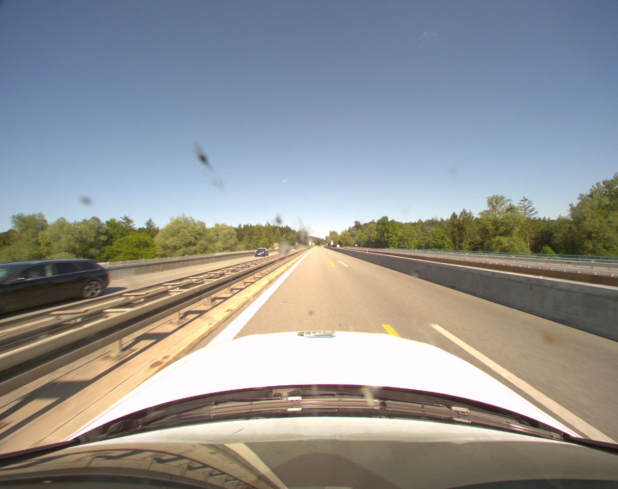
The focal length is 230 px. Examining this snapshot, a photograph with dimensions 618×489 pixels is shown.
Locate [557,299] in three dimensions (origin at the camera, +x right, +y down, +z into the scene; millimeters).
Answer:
(4727, 1072, 4474)

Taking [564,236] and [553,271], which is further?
[564,236]

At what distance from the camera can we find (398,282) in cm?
915

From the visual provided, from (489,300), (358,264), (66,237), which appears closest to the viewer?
(489,300)

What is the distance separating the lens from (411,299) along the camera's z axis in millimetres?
6234

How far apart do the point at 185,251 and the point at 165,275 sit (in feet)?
158

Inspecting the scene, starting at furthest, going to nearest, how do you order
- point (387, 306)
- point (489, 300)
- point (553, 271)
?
point (553, 271)
point (489, 300)
point (387, 306)

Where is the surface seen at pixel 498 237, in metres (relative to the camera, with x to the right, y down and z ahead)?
(54.44, -1.48, 67.98)

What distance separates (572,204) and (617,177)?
1408 centimetres

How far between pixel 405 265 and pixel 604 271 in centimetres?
740

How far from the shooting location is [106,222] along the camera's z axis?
73.6 meters

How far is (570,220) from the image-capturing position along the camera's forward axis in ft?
224

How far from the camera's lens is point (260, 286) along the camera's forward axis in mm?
7849

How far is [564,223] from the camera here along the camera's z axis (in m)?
69.3

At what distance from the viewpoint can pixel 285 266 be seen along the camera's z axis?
15.3m

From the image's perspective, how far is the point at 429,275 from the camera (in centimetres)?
953

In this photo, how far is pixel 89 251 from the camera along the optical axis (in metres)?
64.8

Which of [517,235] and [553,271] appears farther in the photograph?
[517,235]

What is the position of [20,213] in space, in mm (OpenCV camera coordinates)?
(-67441, -6735, 53339)

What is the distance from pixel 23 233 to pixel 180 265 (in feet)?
214

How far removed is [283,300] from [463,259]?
14869 mm

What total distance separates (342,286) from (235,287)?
12.2ft

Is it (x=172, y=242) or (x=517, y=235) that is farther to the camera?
(x=517, y=235)
